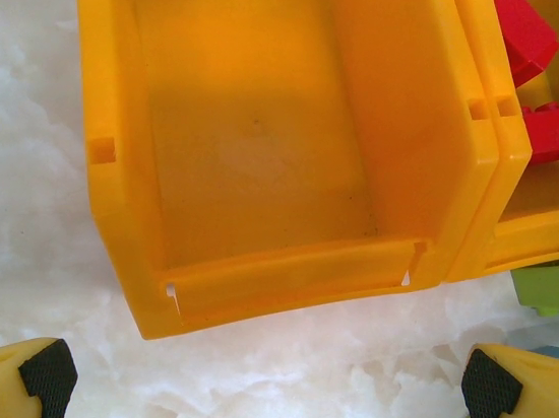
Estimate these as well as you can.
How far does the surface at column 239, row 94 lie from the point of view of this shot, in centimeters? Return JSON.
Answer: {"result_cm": 19.5}
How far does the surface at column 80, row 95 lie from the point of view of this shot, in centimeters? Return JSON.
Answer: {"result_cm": 18.3}
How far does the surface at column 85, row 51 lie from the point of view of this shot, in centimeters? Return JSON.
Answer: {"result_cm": 10.8}
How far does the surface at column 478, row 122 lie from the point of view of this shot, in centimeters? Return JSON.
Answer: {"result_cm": 12.6}
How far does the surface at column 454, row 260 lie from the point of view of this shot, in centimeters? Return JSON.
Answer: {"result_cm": 15.8}
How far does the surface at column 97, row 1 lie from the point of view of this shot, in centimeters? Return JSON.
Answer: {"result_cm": 11.1}
